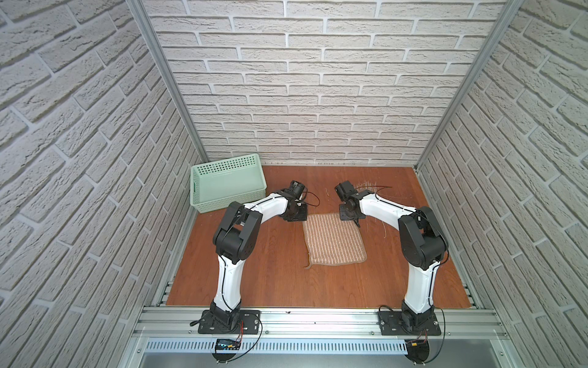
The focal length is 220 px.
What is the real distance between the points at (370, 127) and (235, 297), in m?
0.921
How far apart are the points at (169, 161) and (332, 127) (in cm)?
74.5
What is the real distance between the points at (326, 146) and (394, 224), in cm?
66.8
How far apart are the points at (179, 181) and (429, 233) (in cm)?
98.7
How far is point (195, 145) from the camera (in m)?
1.124
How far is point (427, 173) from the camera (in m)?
1.211
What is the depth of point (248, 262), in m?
0.890
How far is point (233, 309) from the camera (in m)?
0.649
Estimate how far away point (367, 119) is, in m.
1.052
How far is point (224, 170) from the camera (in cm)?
118.0
